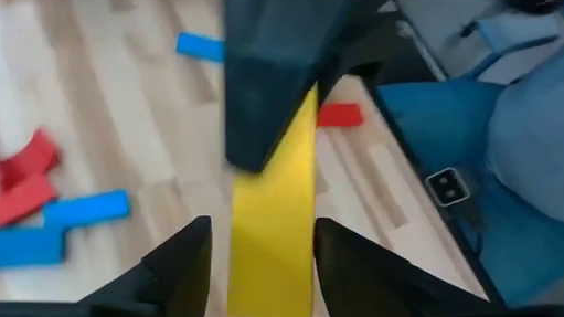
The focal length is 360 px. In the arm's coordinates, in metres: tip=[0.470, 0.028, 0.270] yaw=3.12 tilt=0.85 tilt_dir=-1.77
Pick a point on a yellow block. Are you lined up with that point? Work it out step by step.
Yellow block: at (269, 287)
Going straight down, the gripper lands at: (263, 231)
Gap right in the picture ≈ 0.002 m
Gap up in the picture ≈ -0.016 m
Picture right, in the arm's axes = (cos(yaw), sin(yaw)) = (cos(3.12), sin(3.12)) = (-1.000, 0.022)
Picture up, in the arm's axes = (-sin(yaw), cos(yaw)) = (-0.022, -1.000)
Move = gap right * picture right + gap up * picture up = 0.002 * (-1.000, 0.022) + (-0.016) * (-0.022, -1.000) = (-0.002, 0.016) m
Target = tip + move = (0.470, 0.028) + (-0.002, 0.016) = (0.468, 0.044) m
Length of the move = sqrt((-0.002)^2 + 0.016^2) = 0.016 m
Lined up (within 0.02 m)? 0.016 < 0.02, so yes
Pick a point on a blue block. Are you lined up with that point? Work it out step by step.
Blue block: at (81, 211)
Going straight down, the gripper lands at: (263, 231)
Gap right in the picture ≈ -0.106 m
Gap up in the picture ≈ 0.086 m
Picture right, in the arm's axes = (cos(yaw), sin(yaw)) = (cos(3.12), sin(3.12)) = (-1.000, 0.022)
Picture up, in the arm's axes = (-sin(yaw), cos(yaw)) = (-0.022, -1.000)
Move = gap right * picture right + gap up * picture up = -0.106 * (-1.000, 0.022) + 0.086 * (-0.022, -1.000) = (0.104, -0.088) m
Target = tip + move = (0.470, 0.028) + (0.104, -0.088) = (0.574, -0.060) m
Length of the move = sqrt(0.104^2 + (-0.088)^2) = 0.136 m
Lined up (within 0.02 m)? 0.136 >= 0.02, so no
